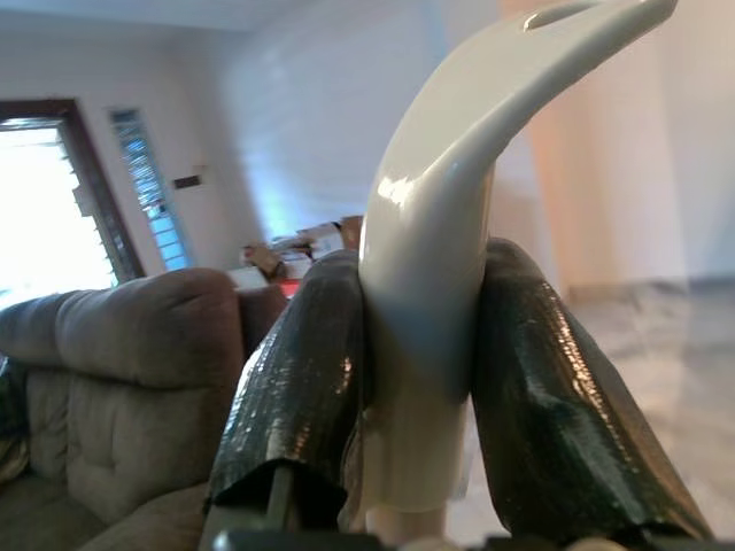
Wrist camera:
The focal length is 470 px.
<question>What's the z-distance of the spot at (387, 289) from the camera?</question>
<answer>2.8 inches.</answer>
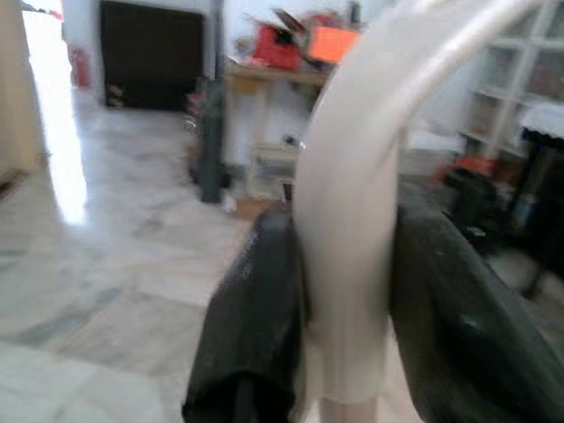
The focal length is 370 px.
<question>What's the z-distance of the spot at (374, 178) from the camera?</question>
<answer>2.6 inches.</answer>
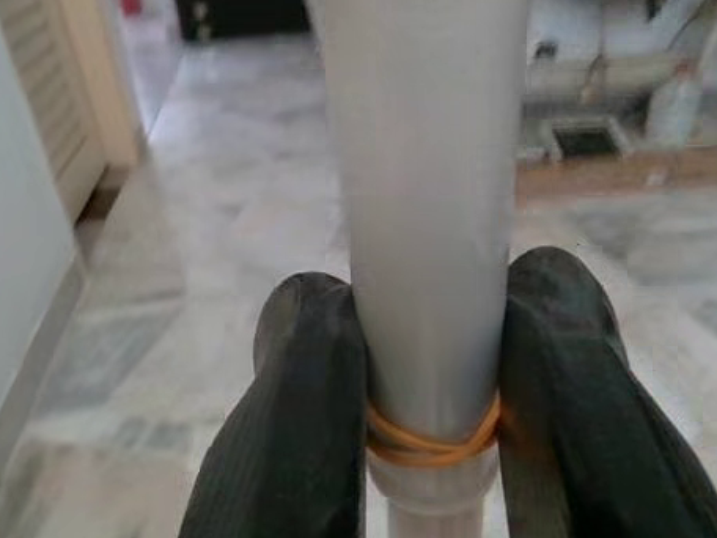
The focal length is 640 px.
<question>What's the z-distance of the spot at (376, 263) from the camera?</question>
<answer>3.0 inches.</answer>
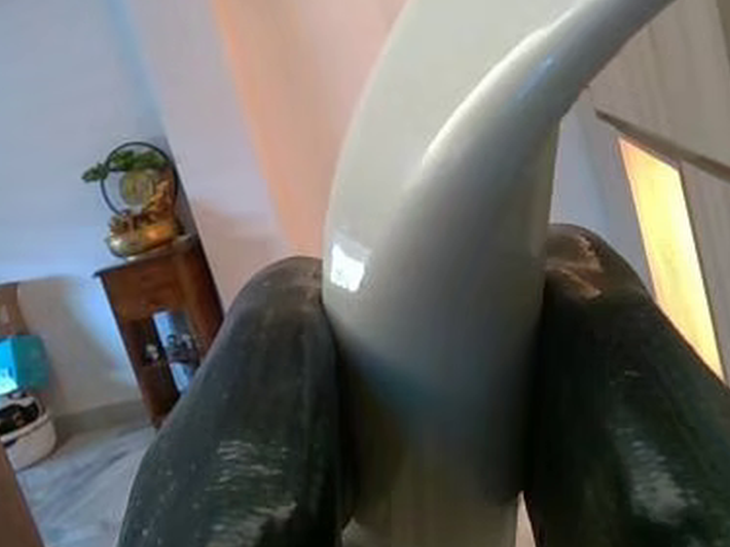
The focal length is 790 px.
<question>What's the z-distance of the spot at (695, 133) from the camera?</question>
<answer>41.3 inches.</answer>
